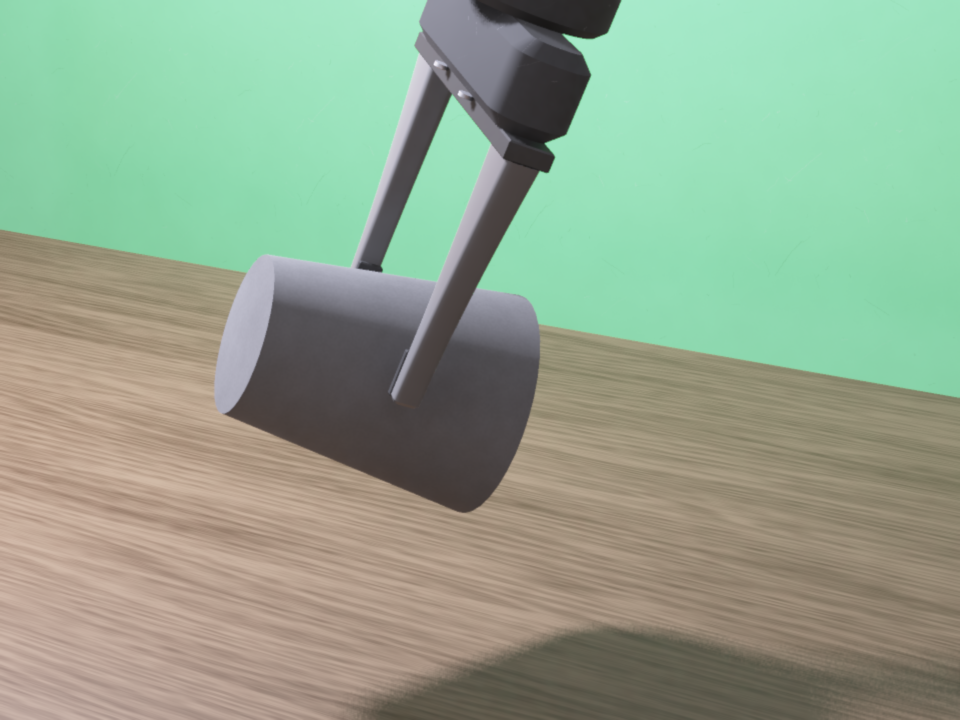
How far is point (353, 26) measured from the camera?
126.4 centimetres

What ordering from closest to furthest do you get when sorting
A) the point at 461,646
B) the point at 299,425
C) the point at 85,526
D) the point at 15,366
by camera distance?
the point at 299,425 → the point at 461,646 → the point at 85,526 → the point at 15,366

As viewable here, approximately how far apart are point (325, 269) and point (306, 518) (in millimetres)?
194

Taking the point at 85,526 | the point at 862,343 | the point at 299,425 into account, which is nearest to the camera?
the point at 299,425

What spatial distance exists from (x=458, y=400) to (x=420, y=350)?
1.29 inches

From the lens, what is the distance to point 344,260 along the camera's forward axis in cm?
131.1

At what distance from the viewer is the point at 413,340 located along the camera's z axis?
632mm

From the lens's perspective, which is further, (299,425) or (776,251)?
(776,251)

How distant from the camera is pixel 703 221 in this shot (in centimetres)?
116.4

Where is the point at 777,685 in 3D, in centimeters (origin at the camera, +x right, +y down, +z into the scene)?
(9.8, 10.7, 68.5)

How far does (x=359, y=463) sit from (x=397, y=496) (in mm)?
189

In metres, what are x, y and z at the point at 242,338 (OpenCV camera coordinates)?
(-0.075, -0.007, 0.663)

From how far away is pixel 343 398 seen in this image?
2.122ft

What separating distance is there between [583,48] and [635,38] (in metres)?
0.034

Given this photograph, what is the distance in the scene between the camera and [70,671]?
0.693m

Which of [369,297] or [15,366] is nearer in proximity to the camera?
[369,297]

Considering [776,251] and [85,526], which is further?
[776,251]

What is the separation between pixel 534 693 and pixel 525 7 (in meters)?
0.222

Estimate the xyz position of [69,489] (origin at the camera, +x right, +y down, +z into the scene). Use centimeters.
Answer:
(-16.9, 5.3, 86.1)

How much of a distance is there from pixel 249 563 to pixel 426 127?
192 mm

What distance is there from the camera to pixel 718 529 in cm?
82.0

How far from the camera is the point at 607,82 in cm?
117.7

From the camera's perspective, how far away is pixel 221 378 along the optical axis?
67.4 centimetres
